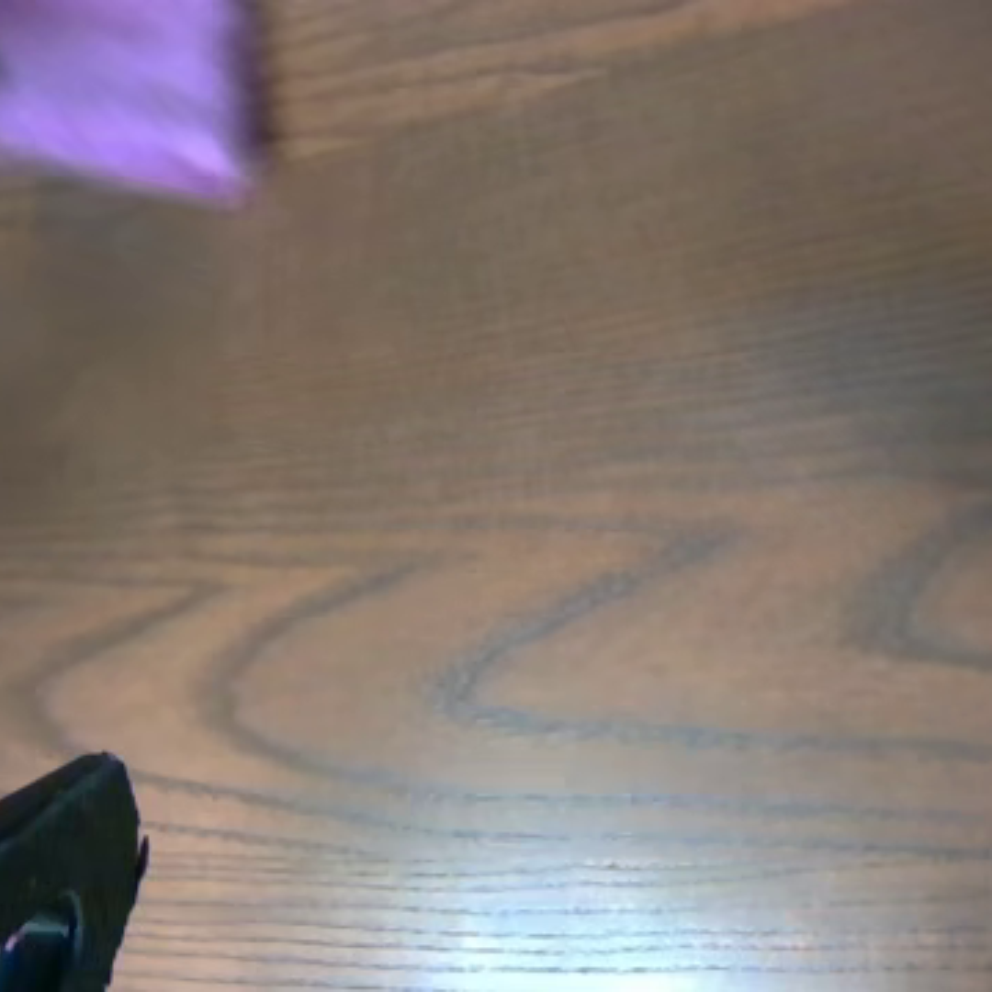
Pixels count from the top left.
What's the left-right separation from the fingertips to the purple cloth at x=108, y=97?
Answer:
left by 190 millimeters
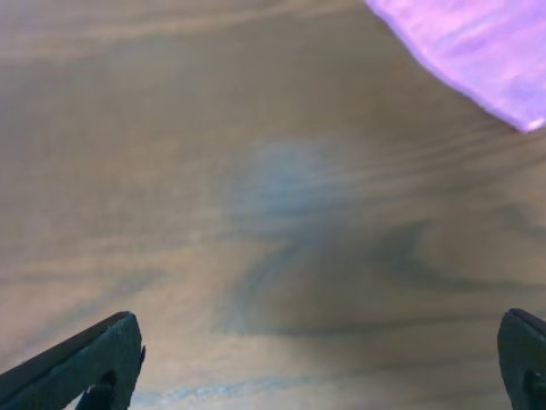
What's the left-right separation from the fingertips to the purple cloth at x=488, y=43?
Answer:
right by 123 millimeters
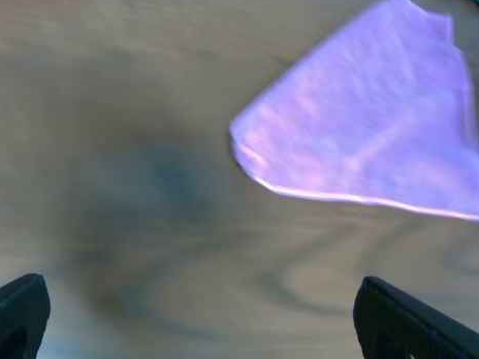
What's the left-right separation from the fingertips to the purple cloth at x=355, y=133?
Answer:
right by 163 millimeters
